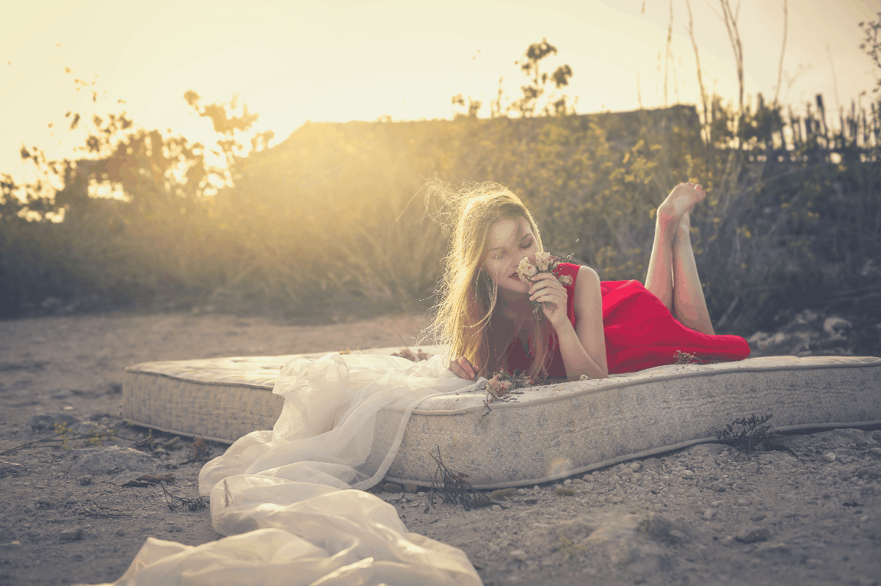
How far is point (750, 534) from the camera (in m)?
1.695
